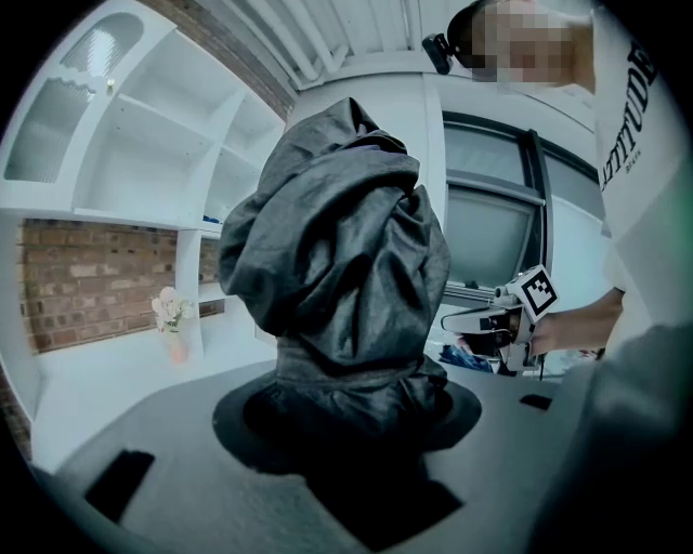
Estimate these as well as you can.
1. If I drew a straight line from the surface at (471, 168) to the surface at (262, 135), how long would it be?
1512 mm
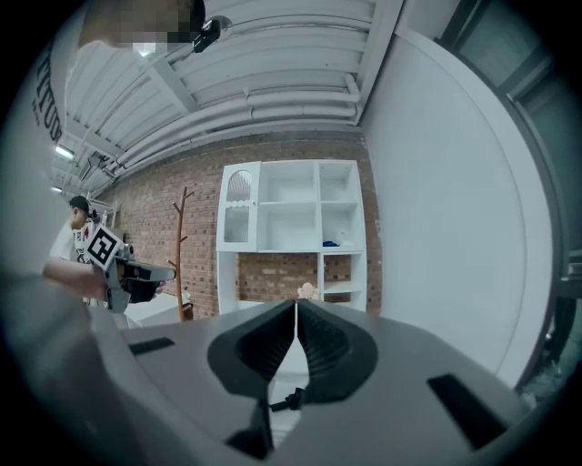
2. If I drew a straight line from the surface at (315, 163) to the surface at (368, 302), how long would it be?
1257 mm
